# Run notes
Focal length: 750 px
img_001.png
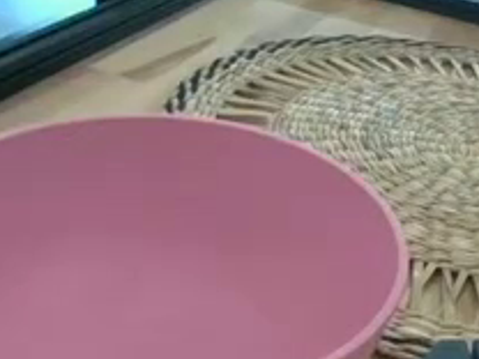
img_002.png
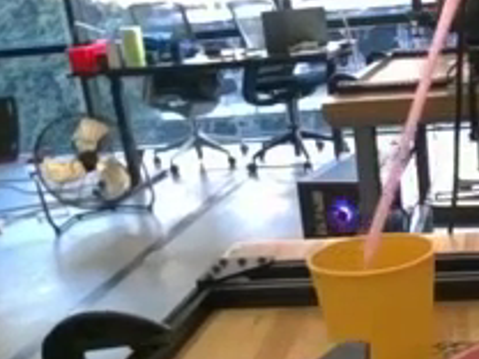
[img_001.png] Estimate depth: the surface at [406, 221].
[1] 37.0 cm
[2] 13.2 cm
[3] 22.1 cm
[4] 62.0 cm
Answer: 1
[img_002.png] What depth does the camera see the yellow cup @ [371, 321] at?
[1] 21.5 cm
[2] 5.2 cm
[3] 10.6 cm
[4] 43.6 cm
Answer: 4
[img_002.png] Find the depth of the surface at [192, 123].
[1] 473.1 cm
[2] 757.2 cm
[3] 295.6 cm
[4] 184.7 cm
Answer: 1
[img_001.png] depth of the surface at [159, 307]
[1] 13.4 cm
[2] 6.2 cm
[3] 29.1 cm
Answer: 3
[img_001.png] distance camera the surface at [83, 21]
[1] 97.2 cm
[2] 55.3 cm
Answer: 2
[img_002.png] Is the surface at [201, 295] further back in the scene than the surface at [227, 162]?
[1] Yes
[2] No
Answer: 2
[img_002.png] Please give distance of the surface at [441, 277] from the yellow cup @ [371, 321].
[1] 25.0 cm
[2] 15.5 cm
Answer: 1
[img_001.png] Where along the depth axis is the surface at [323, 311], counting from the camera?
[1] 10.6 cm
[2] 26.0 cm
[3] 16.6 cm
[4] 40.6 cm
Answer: 2
